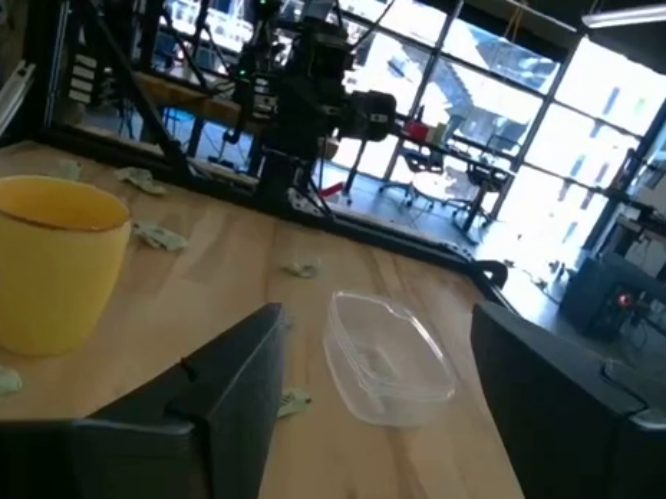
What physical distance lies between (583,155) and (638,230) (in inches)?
54.26

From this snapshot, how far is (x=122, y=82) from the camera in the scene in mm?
677

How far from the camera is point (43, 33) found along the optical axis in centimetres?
63.6

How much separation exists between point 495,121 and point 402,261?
439.1 cm

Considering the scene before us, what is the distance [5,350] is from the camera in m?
0.312

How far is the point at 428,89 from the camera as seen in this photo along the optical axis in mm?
4634

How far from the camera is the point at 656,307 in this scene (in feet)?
11.196

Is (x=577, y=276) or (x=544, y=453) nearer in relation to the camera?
(x=544, y=453)

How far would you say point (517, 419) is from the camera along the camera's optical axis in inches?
3.36

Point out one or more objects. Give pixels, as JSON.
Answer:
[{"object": "clear bin", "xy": [383, 357]}]

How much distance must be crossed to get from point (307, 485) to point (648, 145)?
5.291 meters

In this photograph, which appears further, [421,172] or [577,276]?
[421,172]

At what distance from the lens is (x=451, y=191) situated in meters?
4.757

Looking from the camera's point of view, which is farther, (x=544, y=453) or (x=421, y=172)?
(x=421, y=172)

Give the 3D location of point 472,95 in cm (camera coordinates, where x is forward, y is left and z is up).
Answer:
(461.5, -139.9, 154.1)

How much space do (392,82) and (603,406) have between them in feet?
16.103

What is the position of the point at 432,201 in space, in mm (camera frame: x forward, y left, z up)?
(4788, -1028, 496)

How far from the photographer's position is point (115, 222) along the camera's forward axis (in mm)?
334
